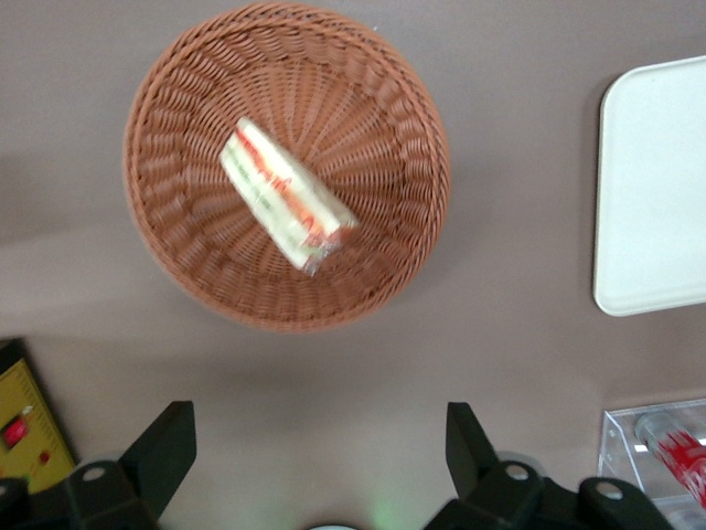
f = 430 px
How far away does point (44, 40) sit from the point where this was shot? Use centimetres.
38.5
How far away does point (96, 371) sit from the point where this was shot? Use centimetres.
51.4
How far away does point (430, 165) sit from the point where this was shot? Use centimetres.
38.5
